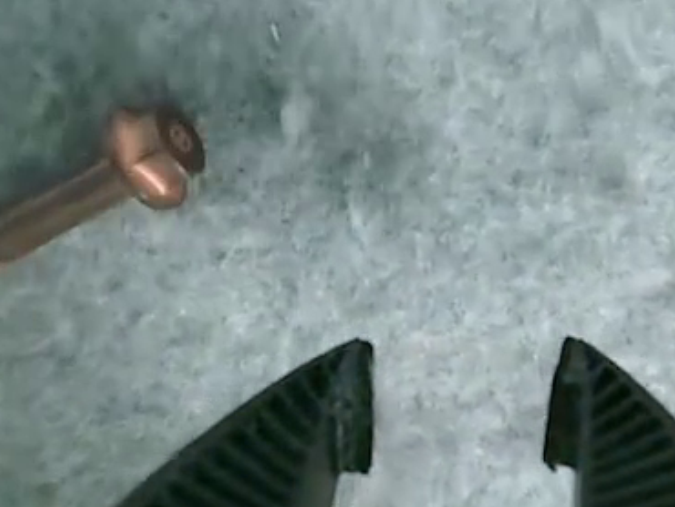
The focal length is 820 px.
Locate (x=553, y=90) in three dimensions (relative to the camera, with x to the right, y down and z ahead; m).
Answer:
(0.040, -0.031, 0.150)

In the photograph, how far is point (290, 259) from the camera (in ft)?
0.56

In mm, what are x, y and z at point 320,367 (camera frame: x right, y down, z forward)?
(-2, 17, 123)

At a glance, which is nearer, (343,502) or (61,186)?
(61,186)

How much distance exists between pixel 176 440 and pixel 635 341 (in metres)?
0.10

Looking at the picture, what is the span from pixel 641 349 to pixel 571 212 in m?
0.03

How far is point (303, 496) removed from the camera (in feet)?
0.34

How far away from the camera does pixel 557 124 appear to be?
5.99 inches

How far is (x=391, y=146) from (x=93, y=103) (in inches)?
2.31

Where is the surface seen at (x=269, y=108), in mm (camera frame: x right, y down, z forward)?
(-13, -28, 161)

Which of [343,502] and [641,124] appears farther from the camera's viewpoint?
[343,502]

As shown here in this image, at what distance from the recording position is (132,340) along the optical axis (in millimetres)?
184

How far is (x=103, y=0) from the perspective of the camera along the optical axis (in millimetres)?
159

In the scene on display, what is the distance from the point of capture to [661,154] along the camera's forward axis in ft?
0.49

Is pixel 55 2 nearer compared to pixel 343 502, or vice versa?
pixel 55 2

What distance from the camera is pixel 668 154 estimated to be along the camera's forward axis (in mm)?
150

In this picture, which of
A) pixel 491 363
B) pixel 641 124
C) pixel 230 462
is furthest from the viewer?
pixel 491 363

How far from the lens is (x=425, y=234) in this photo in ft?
0.54

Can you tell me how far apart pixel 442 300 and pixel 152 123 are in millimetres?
66

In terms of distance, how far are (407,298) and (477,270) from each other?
0.61 inches

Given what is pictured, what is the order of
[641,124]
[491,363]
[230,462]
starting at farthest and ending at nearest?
[491,363], [641,124], [230,462]

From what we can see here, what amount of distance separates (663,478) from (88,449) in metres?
0.14

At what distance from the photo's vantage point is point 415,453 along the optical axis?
0.18m
